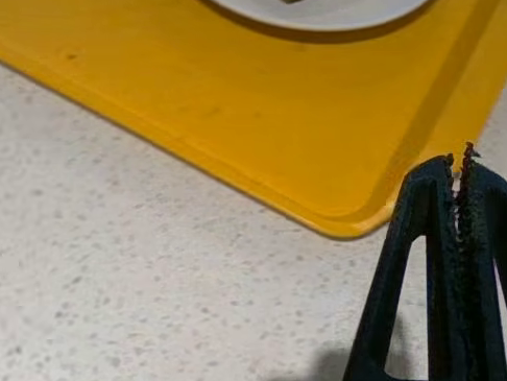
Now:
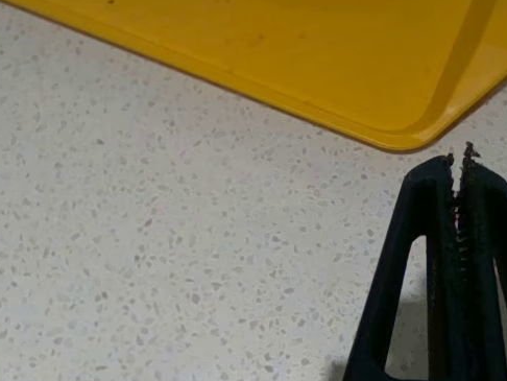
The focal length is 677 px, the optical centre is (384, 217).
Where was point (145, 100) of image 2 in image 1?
[91, 157]
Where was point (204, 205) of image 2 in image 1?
[137, 268]
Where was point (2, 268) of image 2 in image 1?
out of view
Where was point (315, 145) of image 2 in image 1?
[256, 221]
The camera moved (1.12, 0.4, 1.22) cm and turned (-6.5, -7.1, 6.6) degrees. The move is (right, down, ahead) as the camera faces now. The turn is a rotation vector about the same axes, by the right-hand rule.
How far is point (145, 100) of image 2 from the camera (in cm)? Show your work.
Same point in image 1: (91, 157)
Lens distortion: small
Without the rotation = (91, 157) rotated by (6.5, 7.1, -6.6) degrees = (174, 112)
Shift in x = 174 − 145 = 29 px
Pixels from centre = 174 − 384 = -210 px
Depth = (focal length × move right − pixels from centre × move ahead) / shift = (677 × 1.12 − (-210) × 1.22) / 29 = (758.24 − (-256.2)) / 29 = 1014.44 / 29 = 35.0 cm
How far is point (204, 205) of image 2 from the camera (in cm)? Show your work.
Same point in image 1: (137, 268)
Lens distortion: small
Without the rotation = (137, 268) rotated by (6.5, 7.1, -6.6) degrees = (232, 213)
Shift in x = 232 − 204 = 28 px
Pixels from centre = 232 − 384 = -152 px
Depth = (focal length × move right − pixels from centre × move ahead) / shift = (677 × 1.12 − (-152) × 1.22) / 28 = (758.24 − (-185.44)) / 28 = 943.68 / 28 = 33.7 cm
